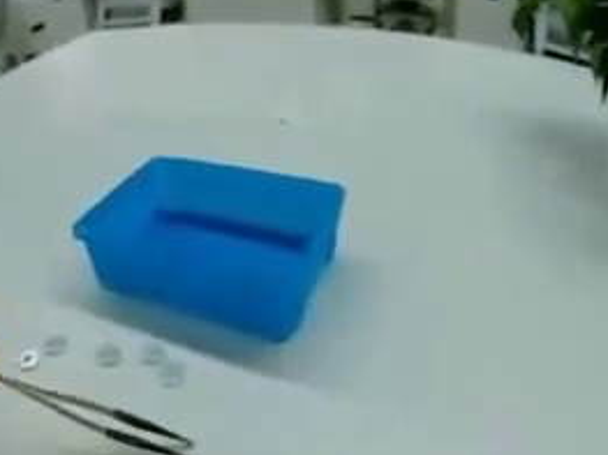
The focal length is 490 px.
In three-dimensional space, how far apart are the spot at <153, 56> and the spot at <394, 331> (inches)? 30.1 in.
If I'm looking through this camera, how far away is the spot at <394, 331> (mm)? 320 mm.
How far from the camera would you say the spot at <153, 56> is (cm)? 87.6 cm.
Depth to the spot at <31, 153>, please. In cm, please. 53.5 cm.
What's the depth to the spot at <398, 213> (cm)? 43.3 cm.
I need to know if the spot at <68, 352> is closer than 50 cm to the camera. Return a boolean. True
